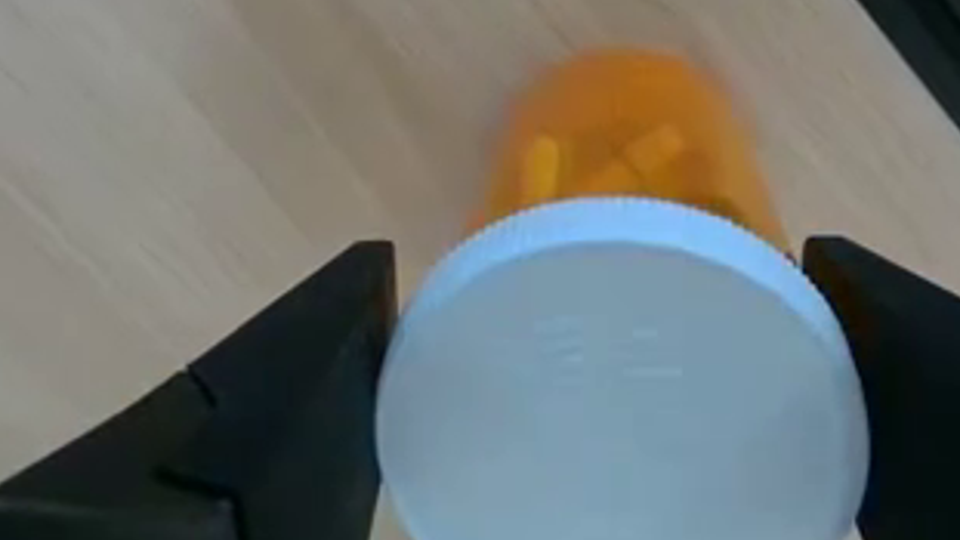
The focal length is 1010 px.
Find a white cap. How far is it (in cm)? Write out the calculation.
Position in the image: (628, 436)
Edges: (378, 421), (862, 421)
Apparent size = 862 - 378 = 484 px
Real size ~ 4.2 cm
Distance from the camera = focal length * real size / apparent size = 1010 * 4.2 / 484 = 8.8 cm
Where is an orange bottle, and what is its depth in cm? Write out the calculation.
Position in the image: (628, 128)
Edges: (506, 131), (755, 154)
Apparent size = sqrt((755 - 506)**2 + (154 - 131)**2) = 250 px
Real size ~ 3.8 cm
Distance from the camera = focal length * real size / apparent size = 1010 * 3.8 / 250 = 15.4 cm
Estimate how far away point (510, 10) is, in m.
0.15
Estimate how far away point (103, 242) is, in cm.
15.9
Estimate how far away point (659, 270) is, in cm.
8.3
